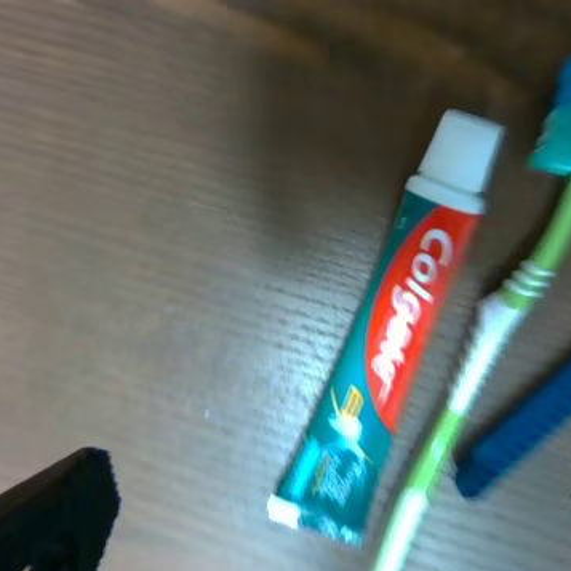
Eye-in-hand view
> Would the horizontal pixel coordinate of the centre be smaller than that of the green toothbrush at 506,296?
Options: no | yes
yes
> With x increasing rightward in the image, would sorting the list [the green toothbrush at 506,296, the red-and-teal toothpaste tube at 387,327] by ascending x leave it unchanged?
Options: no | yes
no
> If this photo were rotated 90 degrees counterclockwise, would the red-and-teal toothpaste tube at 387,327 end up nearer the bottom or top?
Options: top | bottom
top
